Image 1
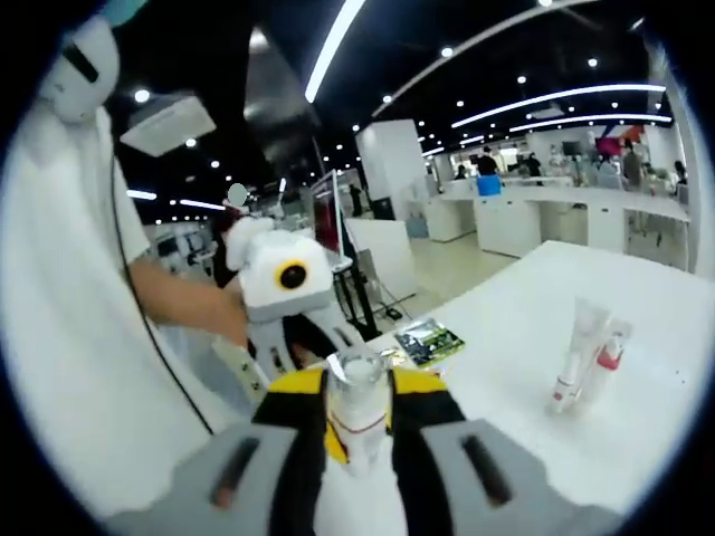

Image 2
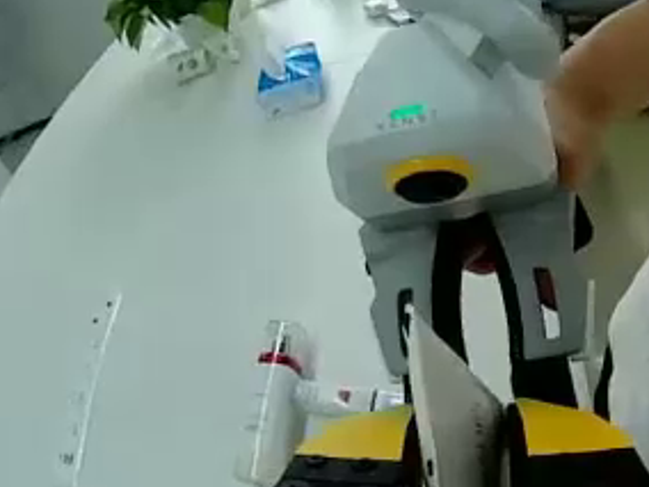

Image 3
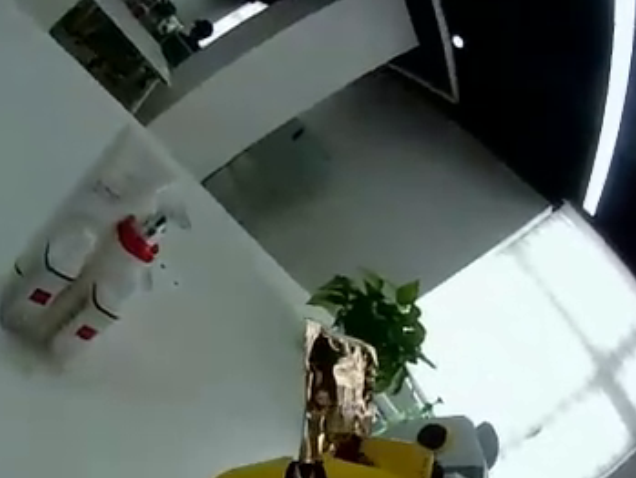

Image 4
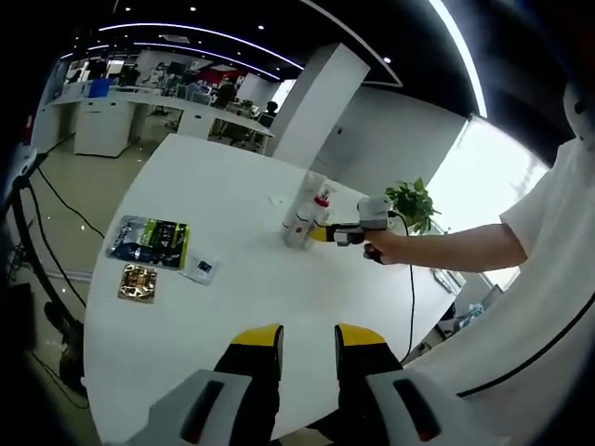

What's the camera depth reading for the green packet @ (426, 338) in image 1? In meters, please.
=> Looking through the camera, the green packet @ (426, 338) in image 1 is about 0.5 m away.
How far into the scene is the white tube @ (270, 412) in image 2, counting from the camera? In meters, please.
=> Along the camera's viewing axis, the white tube @ (270, 412) in image 2 is 0.4 m out.
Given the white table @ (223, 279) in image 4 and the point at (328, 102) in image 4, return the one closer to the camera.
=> Of the point at (328, 102) in image 4 and the white table @ (223, 279) in image 4, the one nearer the lens is the white table @ (223, 279) in image 4.
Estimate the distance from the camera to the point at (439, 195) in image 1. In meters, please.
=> The point at (439, 195) in image 1 sits 3.6 m from the camera.
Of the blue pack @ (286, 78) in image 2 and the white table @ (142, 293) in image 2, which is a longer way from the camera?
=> When the blue pack @ (286, 78) in image 2 and the white table @ (142, 293) in image 2 are compared by camera distance, the farther is the blue pack.
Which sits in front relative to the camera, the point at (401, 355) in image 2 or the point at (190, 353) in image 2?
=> Weighing the point at (401, 355) in image 2 against the point at (190, 353) in image 2 for camera distance, the nearer is the point at (401, 355) in image 2.
